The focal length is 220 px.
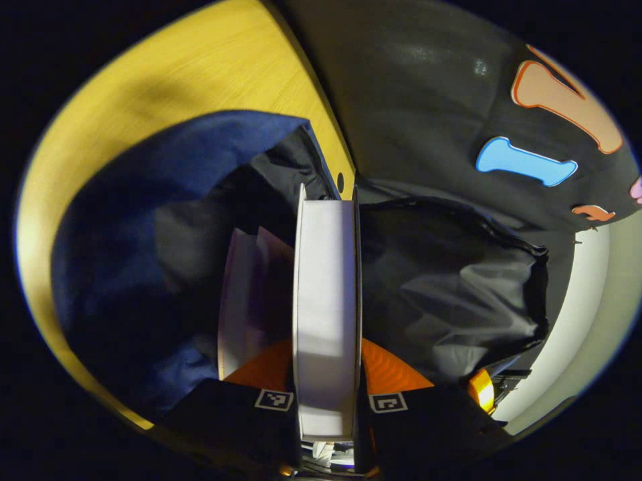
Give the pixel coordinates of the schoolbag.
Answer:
[158, 200]

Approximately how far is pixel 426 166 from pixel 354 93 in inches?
10.88

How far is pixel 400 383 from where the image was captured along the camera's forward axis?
7.2 centimetres

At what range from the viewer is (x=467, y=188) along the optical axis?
495 mm

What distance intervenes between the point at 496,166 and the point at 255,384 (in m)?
0.578

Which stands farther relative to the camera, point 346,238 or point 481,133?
point 481,133

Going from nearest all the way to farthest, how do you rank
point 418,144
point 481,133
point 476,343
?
point 476,343
point 481,133
point 418,144

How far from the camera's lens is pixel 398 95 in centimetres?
25.9

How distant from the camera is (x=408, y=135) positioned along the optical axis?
1.185ft

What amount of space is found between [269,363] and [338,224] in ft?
0.312

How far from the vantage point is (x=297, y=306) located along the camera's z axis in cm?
10.2

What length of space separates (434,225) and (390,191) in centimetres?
49.1

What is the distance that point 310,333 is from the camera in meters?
0.097

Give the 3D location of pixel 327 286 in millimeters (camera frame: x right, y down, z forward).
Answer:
(3, 27, 105)

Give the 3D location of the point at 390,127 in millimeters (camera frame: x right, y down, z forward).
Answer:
(134, -255, 354)

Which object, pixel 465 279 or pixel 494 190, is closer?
pixel 465 279

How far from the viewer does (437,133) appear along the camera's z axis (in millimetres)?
325

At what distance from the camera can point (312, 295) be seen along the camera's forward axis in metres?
0.104
